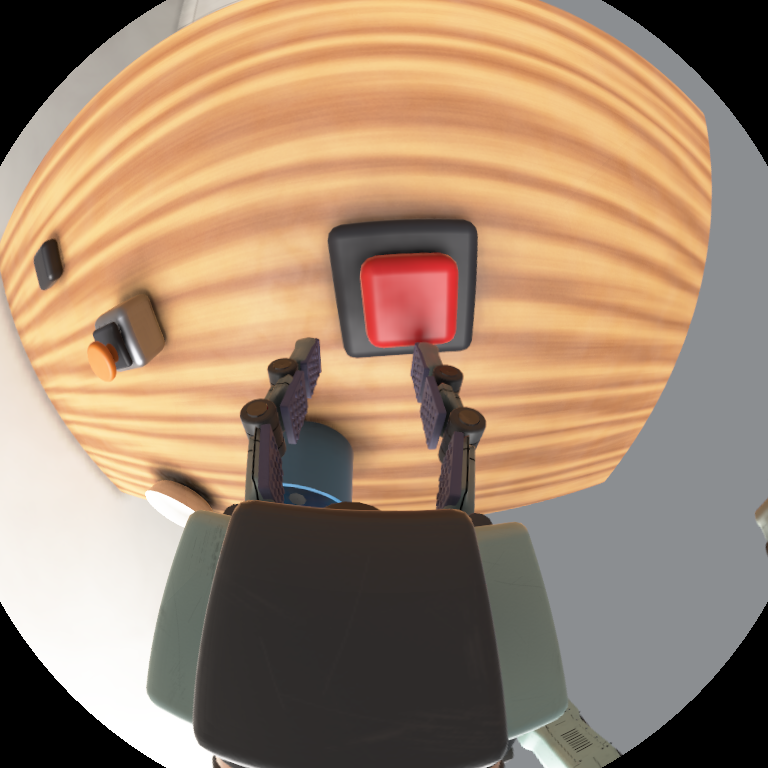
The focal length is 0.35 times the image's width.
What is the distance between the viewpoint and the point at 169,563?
51.6cm

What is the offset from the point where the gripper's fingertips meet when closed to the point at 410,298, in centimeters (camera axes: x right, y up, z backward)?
(2.5, 4.2, -0.4)

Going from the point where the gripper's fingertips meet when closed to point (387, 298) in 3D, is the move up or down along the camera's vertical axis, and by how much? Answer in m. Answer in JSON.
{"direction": "up", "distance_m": 0.042}

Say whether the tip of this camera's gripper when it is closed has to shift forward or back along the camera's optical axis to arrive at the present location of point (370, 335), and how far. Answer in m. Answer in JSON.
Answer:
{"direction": "forward", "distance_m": 0.021}

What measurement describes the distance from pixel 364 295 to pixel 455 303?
54 millimetres

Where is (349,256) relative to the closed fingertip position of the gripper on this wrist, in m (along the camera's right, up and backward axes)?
(-0.012, 0.073, -0.013)

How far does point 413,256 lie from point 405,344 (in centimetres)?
5.4

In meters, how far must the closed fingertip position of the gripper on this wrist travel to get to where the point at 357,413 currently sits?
0.12

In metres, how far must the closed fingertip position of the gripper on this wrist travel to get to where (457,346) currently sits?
0.09

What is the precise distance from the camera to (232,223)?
149 mm

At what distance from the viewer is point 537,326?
20.5 cm

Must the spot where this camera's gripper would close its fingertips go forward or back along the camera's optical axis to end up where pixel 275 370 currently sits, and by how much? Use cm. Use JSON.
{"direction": "back", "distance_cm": 2.5}

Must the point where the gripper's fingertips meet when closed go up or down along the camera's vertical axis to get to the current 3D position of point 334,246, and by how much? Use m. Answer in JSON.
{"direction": "up", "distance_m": 0.080}

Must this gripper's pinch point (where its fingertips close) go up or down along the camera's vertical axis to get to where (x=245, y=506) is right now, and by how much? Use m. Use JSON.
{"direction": "down", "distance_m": 0.021}

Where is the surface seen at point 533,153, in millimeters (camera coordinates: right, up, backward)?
(109, 168, -120)

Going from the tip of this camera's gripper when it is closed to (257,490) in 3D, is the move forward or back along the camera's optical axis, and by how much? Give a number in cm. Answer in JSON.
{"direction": "back", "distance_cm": 6.9}

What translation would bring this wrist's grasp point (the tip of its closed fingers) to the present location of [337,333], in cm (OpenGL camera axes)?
(-2.7, 3.4, -6.8)

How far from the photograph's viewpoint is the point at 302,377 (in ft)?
0.38

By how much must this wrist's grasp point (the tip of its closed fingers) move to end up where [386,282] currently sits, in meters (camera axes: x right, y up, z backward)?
(0.011, 0.049, 0.001)
